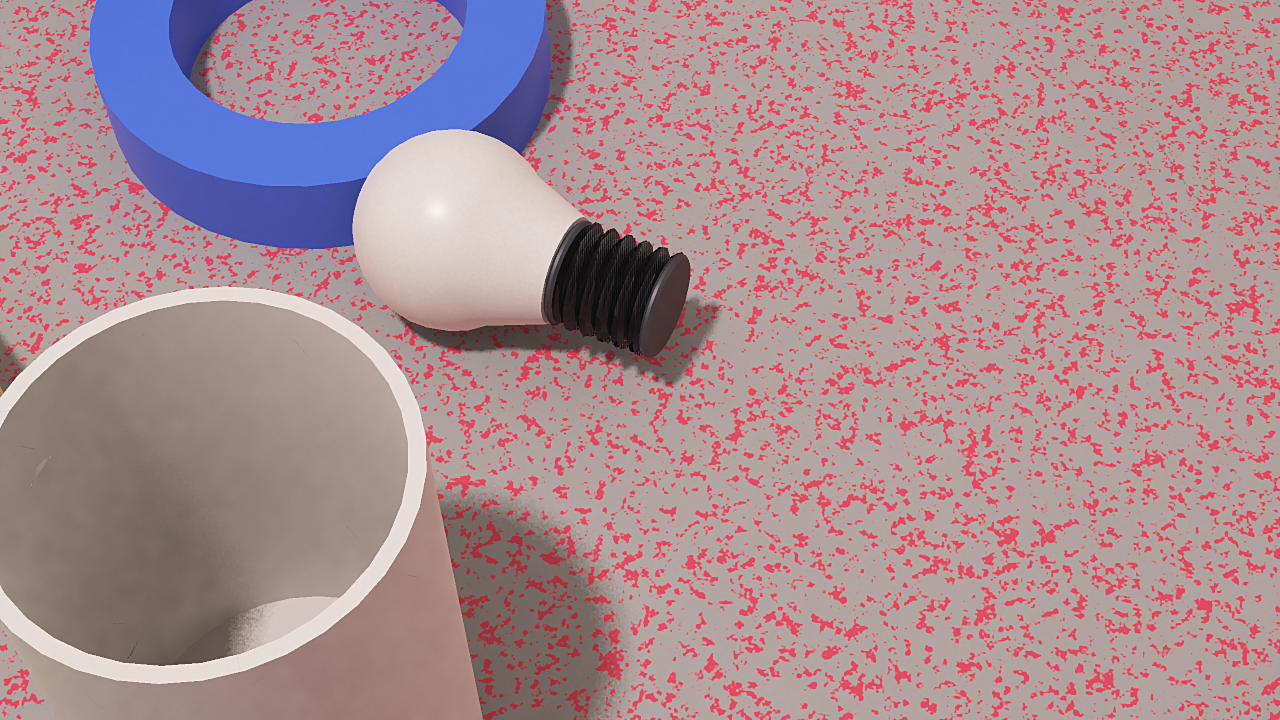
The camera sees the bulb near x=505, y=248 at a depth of 44.3 centimetres.
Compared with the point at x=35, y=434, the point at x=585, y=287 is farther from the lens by 10.4 centimetres.
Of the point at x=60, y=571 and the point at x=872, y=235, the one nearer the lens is the point at x=60, y=571.
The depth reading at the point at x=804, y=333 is 47.4 centimetres.
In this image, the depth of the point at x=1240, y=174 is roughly 49.9 centimetres.
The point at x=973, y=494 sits 44.7 centimetres from the camera.
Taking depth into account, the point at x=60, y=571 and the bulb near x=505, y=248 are 12.7 centimetres apart.
